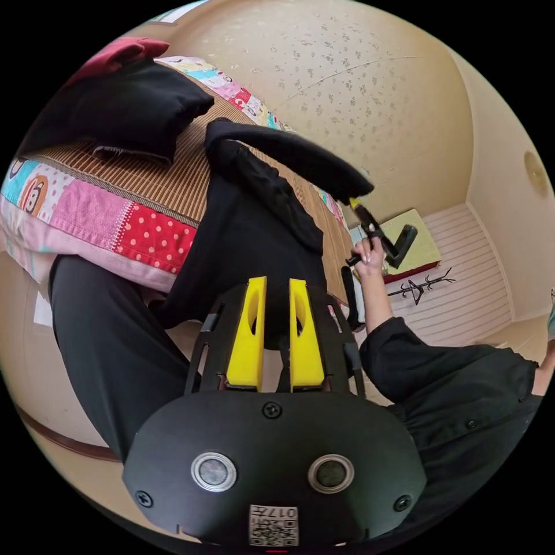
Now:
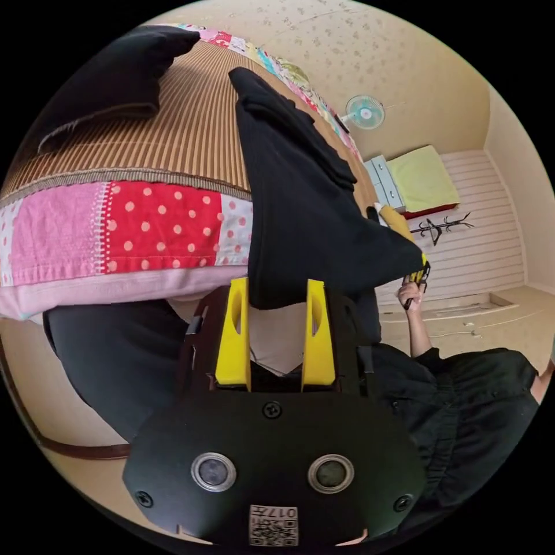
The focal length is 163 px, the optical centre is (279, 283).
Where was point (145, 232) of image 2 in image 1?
[145, 238]
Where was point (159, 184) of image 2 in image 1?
[161, 213]
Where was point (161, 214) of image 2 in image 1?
[157, 231]
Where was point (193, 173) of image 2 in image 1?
[183, 213]
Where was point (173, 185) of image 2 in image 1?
[168, 217]
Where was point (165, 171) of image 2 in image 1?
[166, 207]
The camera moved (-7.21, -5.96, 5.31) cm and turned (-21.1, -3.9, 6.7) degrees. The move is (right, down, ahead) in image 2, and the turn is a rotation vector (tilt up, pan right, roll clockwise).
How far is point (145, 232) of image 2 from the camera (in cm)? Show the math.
In image 1: (145, 238)
Lens distortion: too large to triangulate
Depth: about 10.3 cm
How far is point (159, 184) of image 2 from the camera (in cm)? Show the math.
In image 1: (161, 213)
Lens distortion: too large to triangulate
Depth: about 10.4 cm
